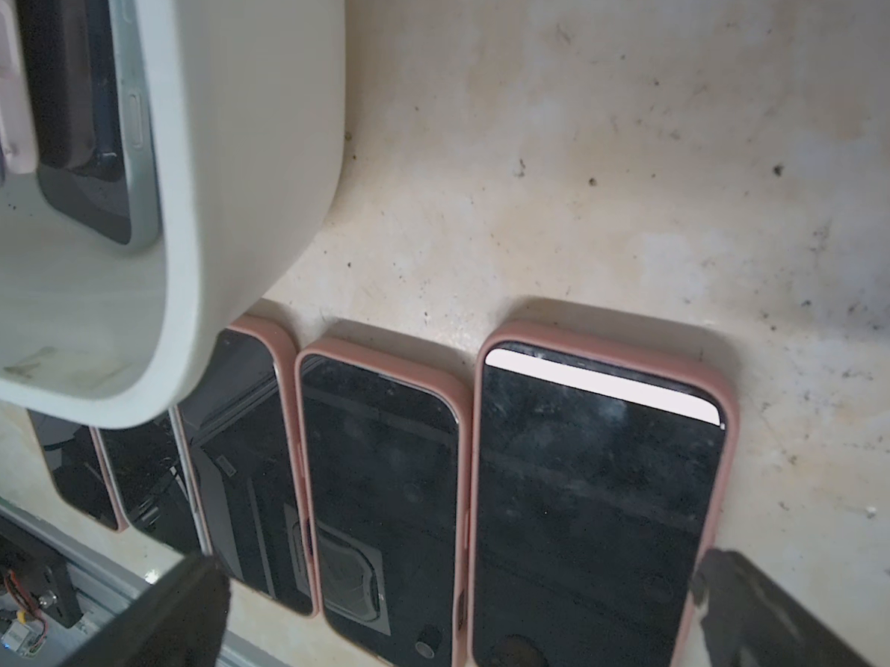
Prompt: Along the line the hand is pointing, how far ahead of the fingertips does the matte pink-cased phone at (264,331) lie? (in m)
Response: around 0.101m

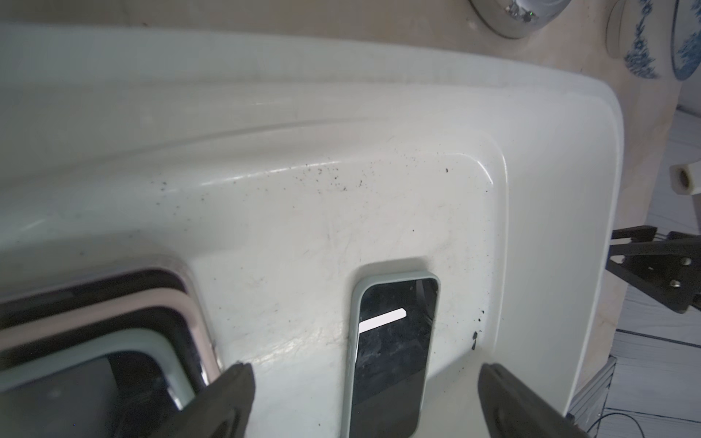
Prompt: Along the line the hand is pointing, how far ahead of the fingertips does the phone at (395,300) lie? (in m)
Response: around 0.079m

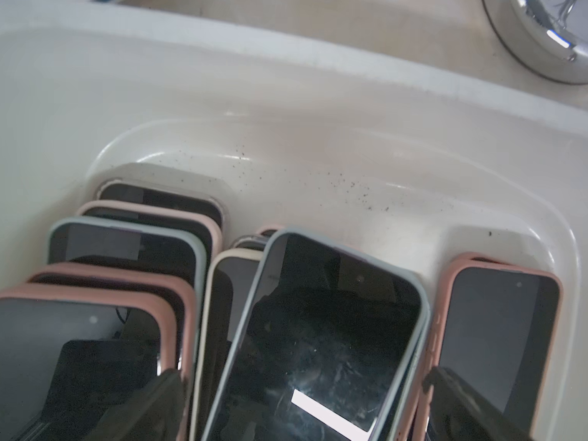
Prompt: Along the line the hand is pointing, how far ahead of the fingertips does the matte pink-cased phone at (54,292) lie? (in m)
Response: around 0.020m

